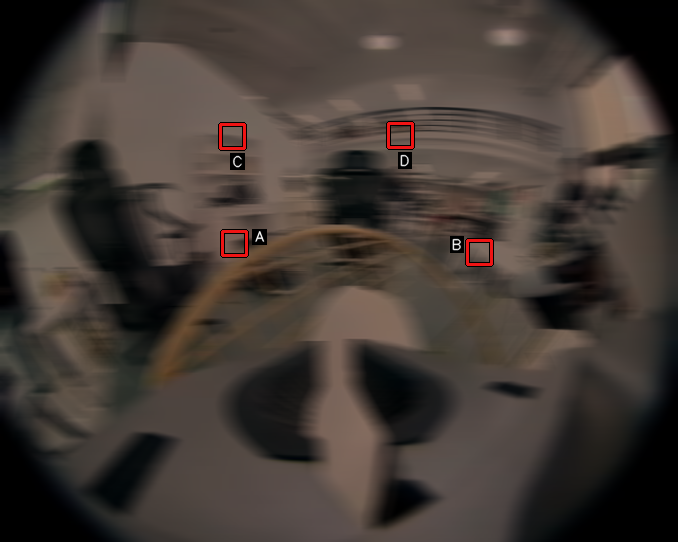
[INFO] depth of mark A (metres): 2.03
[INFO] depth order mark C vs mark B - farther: mark C
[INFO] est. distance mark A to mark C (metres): 1.70
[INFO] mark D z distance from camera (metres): 3.45
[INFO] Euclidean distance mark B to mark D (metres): 4.84
